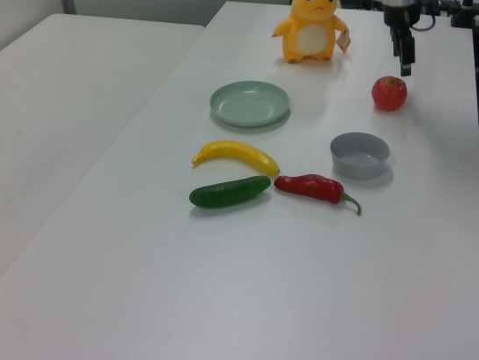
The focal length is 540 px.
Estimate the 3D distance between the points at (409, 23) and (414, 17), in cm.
1.5
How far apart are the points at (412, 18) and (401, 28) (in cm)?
3.0
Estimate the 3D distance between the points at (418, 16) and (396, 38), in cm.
6.4
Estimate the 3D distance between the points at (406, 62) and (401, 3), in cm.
13.1
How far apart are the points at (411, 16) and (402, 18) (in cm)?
1.9
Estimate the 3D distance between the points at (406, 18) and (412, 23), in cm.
2.1
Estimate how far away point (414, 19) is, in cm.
116.4
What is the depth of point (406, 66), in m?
1.210
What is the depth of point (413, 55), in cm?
117.1
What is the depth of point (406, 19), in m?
1.159
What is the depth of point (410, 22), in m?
1.163
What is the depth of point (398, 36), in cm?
120.1
